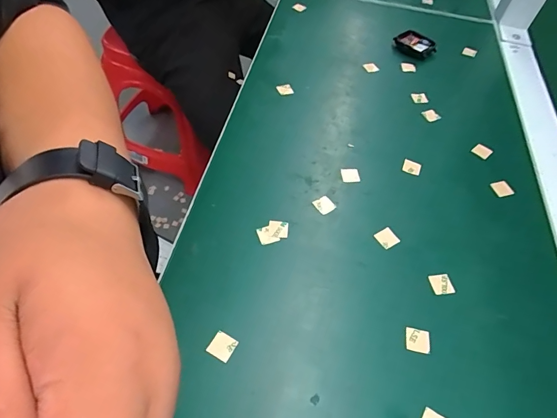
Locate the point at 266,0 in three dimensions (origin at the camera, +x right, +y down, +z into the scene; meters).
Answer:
(-0.031, -0.547, 1.008)

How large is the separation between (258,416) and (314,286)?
93 mm

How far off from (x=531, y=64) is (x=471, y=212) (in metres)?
0.288

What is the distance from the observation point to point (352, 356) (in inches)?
9.89

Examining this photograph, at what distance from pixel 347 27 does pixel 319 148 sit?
0.823 feet

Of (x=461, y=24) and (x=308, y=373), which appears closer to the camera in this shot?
(x=308, y=373)

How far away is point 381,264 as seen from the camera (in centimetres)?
29.5

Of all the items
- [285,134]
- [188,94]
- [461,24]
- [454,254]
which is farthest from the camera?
[188,94]

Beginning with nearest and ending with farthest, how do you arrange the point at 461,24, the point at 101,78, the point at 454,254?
the point at 101,78 < the point at 454,254 < the point at 461,24

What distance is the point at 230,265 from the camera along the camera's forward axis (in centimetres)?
28.3

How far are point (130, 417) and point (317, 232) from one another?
21.7 cm

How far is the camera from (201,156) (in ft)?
2.895

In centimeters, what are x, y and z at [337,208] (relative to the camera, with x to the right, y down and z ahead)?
(5.0, -0.1, 32.2)

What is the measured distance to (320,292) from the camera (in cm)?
27.7

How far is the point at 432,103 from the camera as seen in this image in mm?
416

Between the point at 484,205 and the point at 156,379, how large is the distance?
1.042 ft

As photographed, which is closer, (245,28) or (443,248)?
(443,248)

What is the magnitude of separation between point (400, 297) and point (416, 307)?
0.47 inches

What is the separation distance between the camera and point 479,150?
0.377 m

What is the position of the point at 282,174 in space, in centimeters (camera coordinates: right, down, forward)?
(0.4, -3.0, 33.9)

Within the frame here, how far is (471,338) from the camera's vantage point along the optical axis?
0.260 meters

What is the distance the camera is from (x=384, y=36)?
1.635 feet

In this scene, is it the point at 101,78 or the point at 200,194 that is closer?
the point at 101,78
